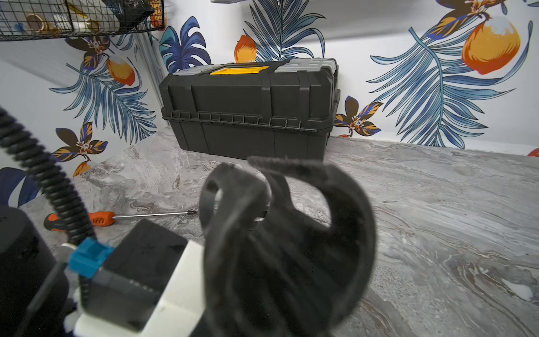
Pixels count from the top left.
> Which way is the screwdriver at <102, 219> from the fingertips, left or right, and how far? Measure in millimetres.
285 left
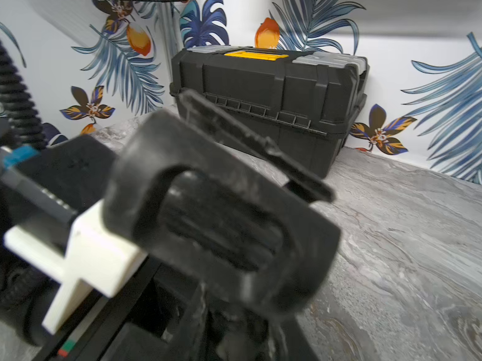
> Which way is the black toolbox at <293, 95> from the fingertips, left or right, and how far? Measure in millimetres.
86 right
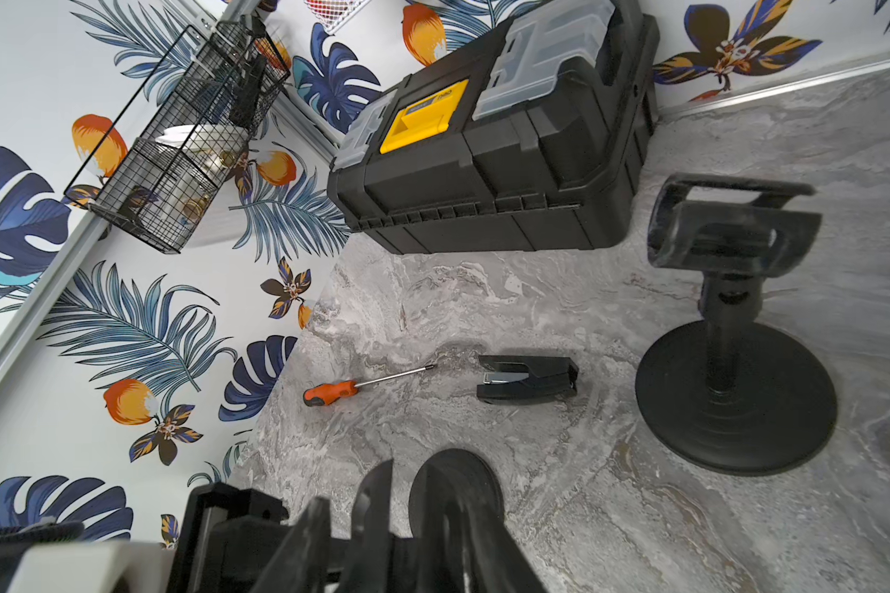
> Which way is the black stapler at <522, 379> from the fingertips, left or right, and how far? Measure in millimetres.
123 right
